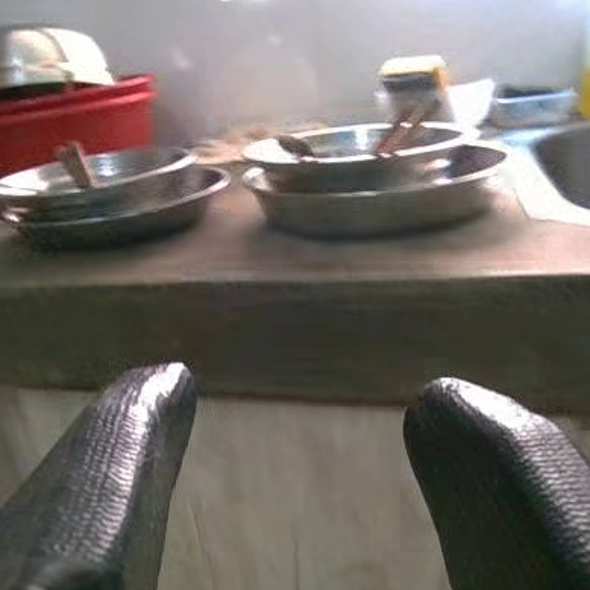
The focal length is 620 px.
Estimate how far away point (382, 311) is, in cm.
33.3
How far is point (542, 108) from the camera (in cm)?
68.2
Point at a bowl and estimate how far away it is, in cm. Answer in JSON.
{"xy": [343, 166], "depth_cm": 36.6}
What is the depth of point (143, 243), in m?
0.443
